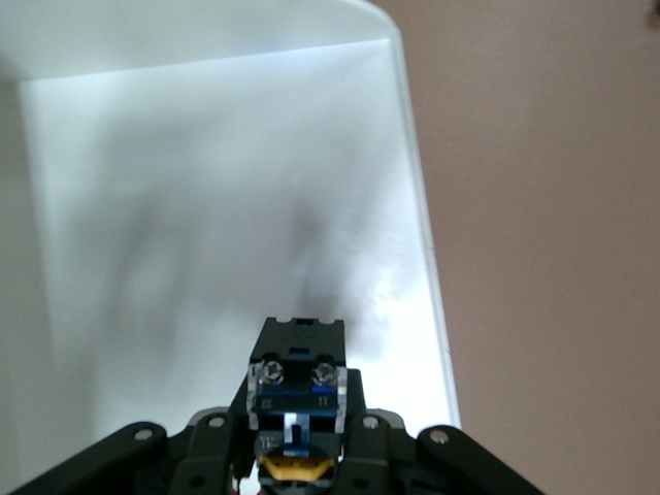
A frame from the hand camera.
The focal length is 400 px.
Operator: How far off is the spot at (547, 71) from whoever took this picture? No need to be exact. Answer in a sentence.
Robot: The spot at (547, 71) sits about 36 cm away.
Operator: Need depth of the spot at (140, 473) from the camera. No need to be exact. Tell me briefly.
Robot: Somewhere near 10 cm.
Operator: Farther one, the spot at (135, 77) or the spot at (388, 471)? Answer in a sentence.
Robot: My answer is the spot at (135, 77).
